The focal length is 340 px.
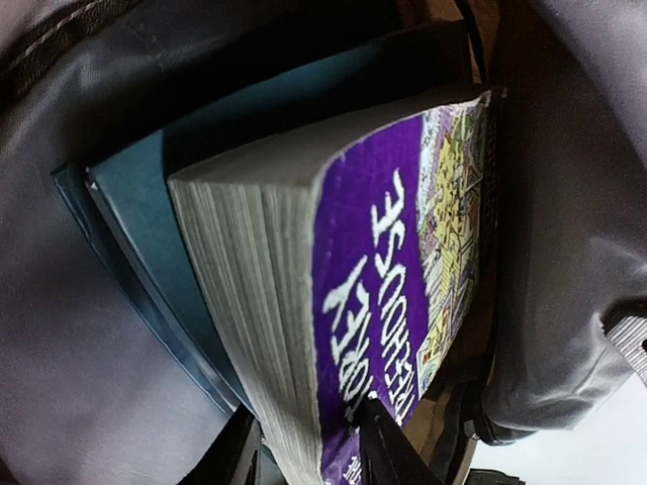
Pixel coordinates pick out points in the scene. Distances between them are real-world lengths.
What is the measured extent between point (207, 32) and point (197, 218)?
0.262ft

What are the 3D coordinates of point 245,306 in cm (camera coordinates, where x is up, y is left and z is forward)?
(-1.4, 1.4, 6.8)

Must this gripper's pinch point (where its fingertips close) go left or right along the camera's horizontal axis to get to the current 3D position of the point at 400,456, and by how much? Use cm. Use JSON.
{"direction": "right", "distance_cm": 1.8}

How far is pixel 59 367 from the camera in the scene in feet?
0.277

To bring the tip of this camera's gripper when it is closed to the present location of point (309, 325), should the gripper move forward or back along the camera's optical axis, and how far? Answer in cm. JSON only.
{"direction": "back", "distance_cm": 3.3}

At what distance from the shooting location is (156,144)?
0.062 meters

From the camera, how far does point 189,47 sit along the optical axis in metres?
0.098

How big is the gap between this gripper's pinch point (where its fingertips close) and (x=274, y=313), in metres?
0.048

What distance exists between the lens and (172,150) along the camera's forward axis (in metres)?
0.065

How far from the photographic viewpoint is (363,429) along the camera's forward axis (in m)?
0.084

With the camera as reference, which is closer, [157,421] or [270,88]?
[270,88]

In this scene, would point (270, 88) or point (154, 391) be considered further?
point (154, 391)

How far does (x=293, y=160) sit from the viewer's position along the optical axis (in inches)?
2.38

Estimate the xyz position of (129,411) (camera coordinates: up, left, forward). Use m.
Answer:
(-0.066, 0.069, 0.104)

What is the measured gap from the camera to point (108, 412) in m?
0.098

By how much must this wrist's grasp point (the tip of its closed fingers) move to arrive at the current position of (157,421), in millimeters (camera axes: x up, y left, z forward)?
(-22, 63, 20)

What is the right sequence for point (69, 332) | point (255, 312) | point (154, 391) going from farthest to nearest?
1. point (154, 391)
2. point (69, 332)
3. point (255, 312)

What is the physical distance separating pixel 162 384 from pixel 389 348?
8.9cm

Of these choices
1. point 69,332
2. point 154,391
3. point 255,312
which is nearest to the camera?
point 255,312

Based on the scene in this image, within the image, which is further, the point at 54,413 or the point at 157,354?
the point at 157,354

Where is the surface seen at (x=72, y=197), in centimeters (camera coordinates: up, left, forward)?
(1.1, 6.8, 8.0)

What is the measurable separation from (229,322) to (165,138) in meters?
0.042

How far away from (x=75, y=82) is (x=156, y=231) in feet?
0.186

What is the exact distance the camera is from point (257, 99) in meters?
0.077

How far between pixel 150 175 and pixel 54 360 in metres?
0.076

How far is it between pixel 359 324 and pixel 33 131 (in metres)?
0.101

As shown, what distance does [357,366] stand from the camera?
0.257 ft
